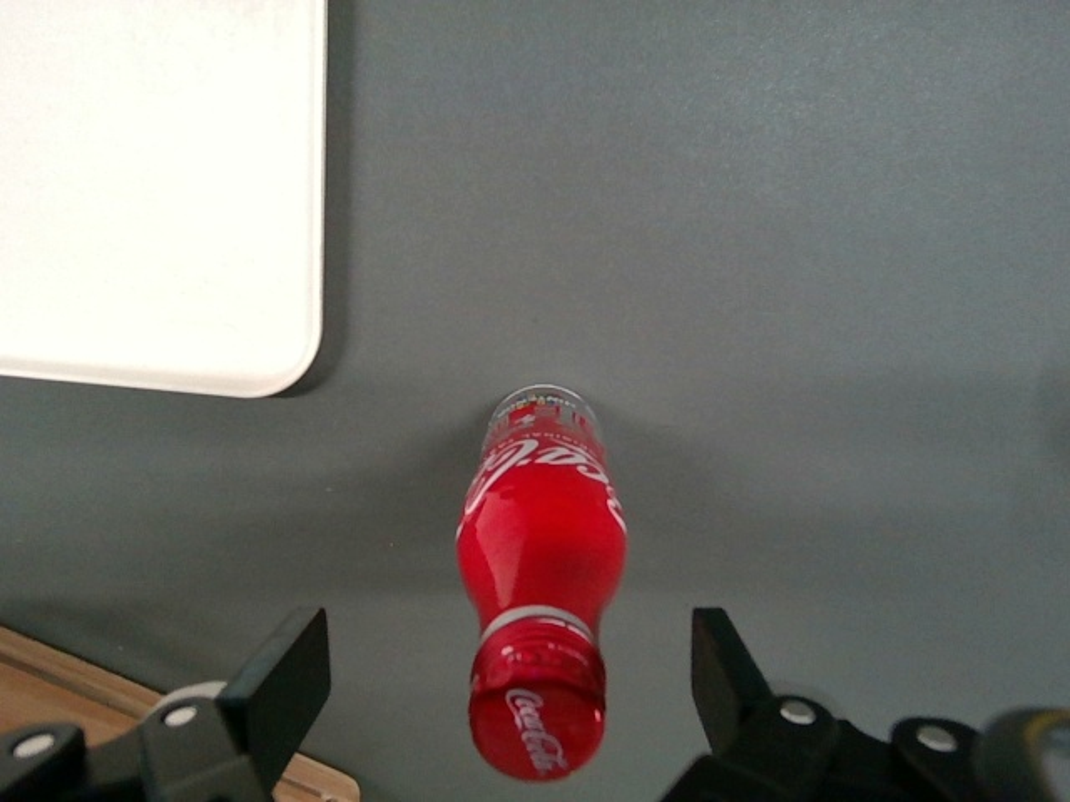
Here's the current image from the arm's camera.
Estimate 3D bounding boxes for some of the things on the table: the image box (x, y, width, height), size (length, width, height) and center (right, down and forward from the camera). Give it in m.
red Coca-Cola bottle: [456, 386, 169, 394], [0.042, 0.038, 0.183], [0.002, 0.029, 0.206] m

